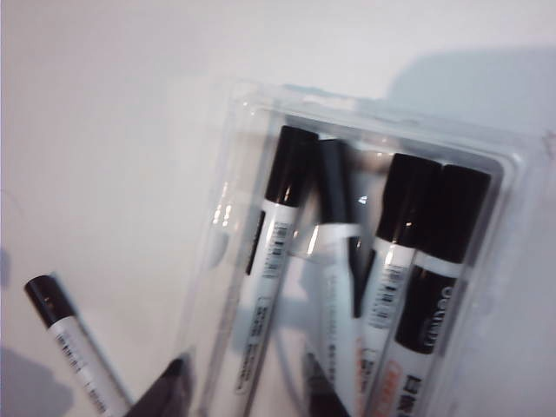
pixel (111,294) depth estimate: 22.1 cm.
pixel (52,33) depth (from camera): 23.5 cm.
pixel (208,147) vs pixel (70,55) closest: Pixel (208,147).
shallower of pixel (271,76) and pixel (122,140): Pixel (271,76).
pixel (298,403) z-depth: 16.4 cm.
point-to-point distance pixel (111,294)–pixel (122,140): 8.6 cm.
